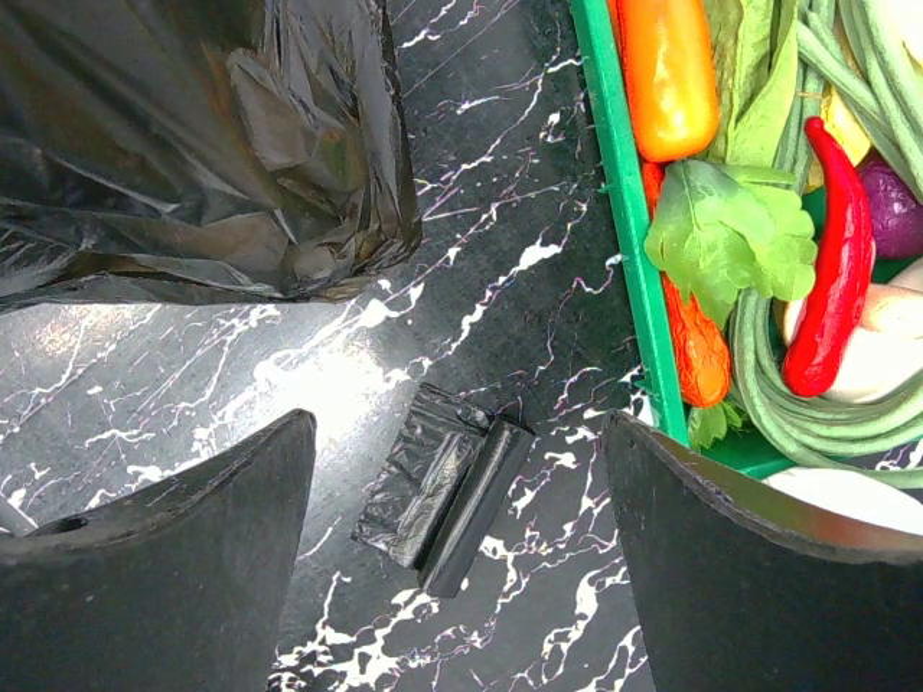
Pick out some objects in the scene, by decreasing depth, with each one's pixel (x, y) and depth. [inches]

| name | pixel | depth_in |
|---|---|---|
| black plastic bag | [446, 477] | 14.7 |
| green leafy vegetable | [707, 426] | 13.6 |
| green plastic crate | [750, 454] | 13.1 |
| white radish | [876, 364] | 12.9 |
| purple onion | [897, 216] | 12.9 |
| green long bean bundle | [812, 433] | 12.7 |
| orange carrot | [701, 352] | 12.7 |
| yellow vegetable | [838, 118] | 12.5 |
| white radish | [894, 310] | 12.3 |
| red chili pepper | [832, 309] | 12.2 |
| green leafy vegetable | [717, 232] | 12.0 |
| green leafy vegetable | [754, 46] | 11.3 |
| white radish | [855, 495] | 11.3 |
| green long bean bundle | [886, 98] | 11.3 |
| orange carrot | [664, 45] | 10.9 |

